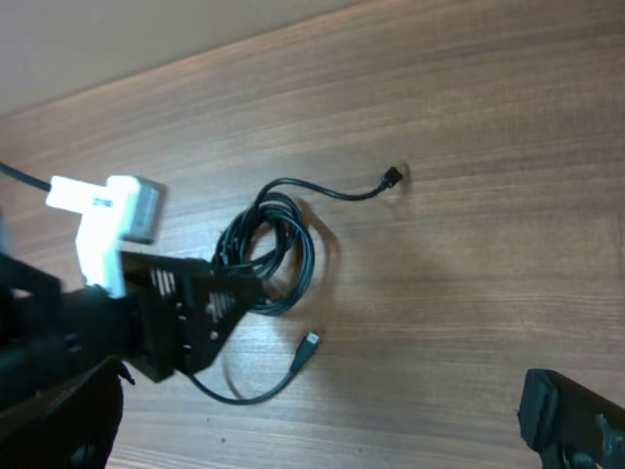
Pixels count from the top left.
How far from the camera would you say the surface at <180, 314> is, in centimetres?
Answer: It's about 28.3 cm away.
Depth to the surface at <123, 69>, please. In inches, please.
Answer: I'd estimate 24.9 in.
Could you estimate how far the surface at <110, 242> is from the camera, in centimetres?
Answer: Roughly 26.5 cm from the viewpoint.
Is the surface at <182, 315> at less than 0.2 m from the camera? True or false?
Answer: false
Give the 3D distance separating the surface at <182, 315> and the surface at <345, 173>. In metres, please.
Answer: About 0.240 m, straight-line.
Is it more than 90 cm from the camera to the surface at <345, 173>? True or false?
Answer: false
